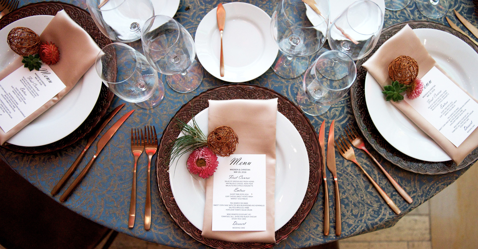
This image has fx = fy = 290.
I'm curious how wide the menu card at (239, 194) is.
9.7cm
Find the true width of the folded napkin at (251, 141).
13.0cm
Let's figure out how wide the white dinner plate at (284, 176) is.
26.5cm
What's the end-to-end length of the folded napkin at (251, 141)?
27.2cm
Quick one: depth of the folded napkin at (251, 141)?
56.5cm
Can u tell how long the copper fork at (150, 153) is
20.8cm
